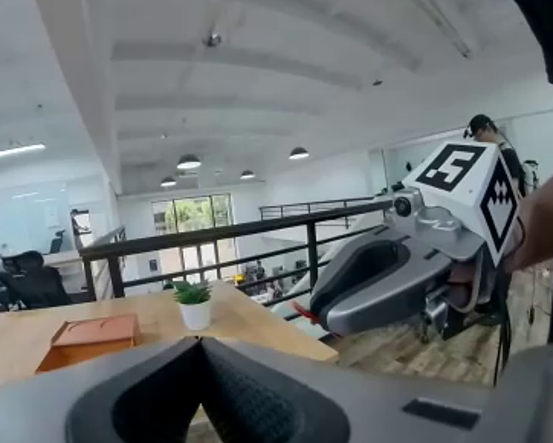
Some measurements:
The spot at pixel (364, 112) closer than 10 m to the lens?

Yes.

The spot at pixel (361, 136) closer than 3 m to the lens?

No.

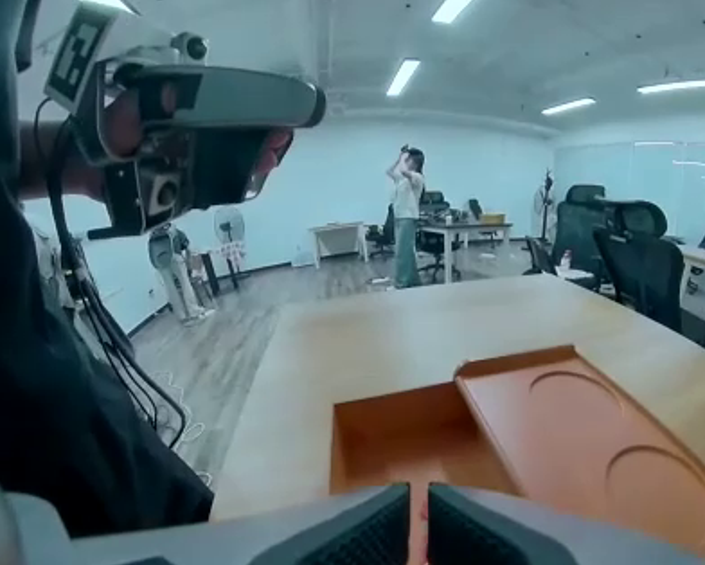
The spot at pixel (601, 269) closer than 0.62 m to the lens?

No.

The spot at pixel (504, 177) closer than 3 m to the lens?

No.

